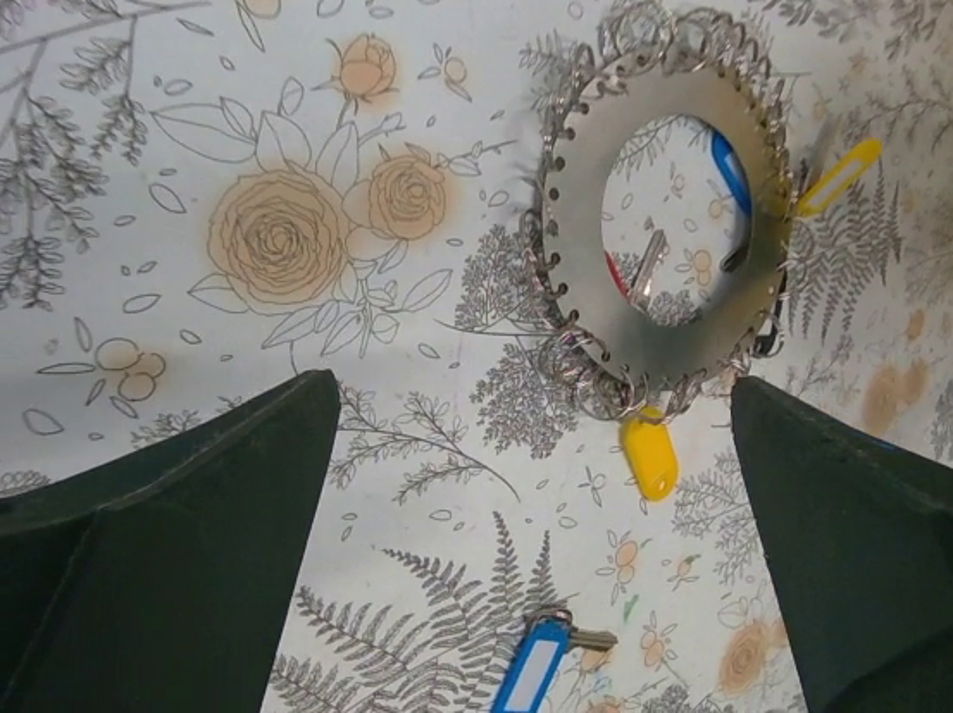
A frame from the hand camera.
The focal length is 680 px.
is the gripper right of the yellow key at (645, 441)
(Y/N)
N
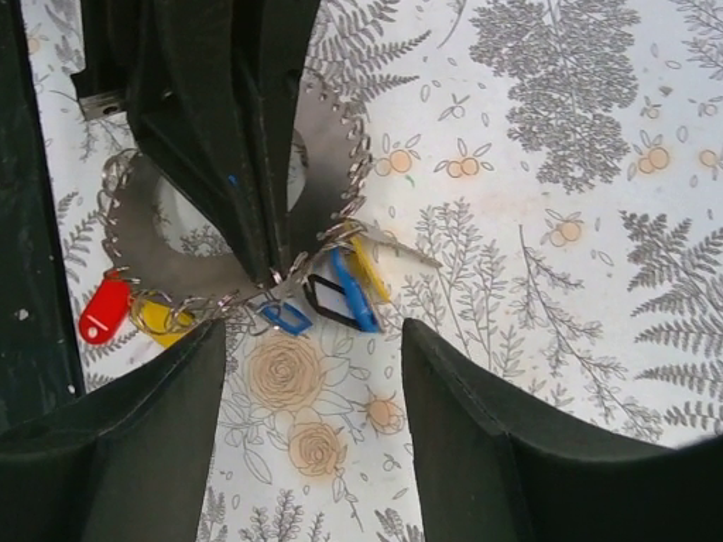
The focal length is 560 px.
is the gripper right of the yellow key at (365, 268)
(Y/N)
N
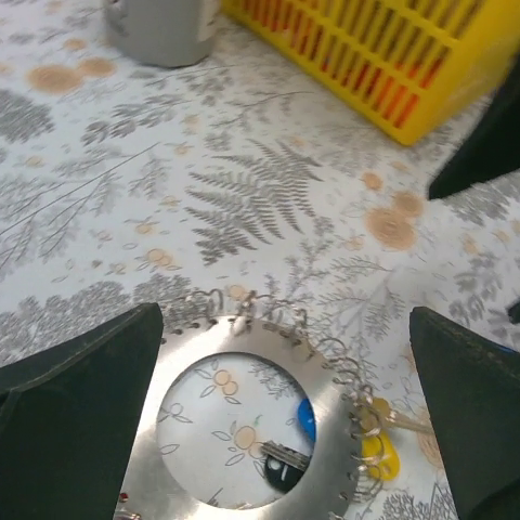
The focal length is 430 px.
is the gripper right of the blue key at (304, 414)
(Y/N)
N
